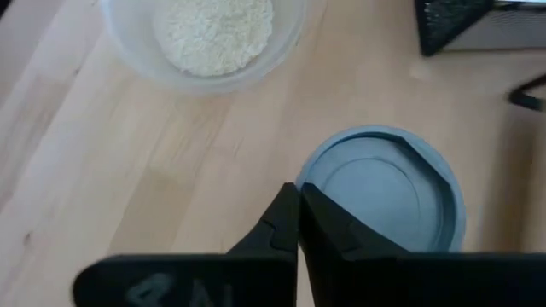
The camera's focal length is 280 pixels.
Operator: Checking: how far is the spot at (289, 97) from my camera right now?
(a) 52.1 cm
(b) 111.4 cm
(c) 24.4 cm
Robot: c
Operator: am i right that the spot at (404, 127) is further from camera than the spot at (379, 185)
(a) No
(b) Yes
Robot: b
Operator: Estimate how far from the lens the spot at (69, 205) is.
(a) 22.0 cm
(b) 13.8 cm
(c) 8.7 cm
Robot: a
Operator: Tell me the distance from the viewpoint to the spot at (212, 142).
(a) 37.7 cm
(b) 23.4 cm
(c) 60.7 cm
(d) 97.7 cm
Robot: b
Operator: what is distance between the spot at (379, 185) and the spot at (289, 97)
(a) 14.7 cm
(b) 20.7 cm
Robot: a
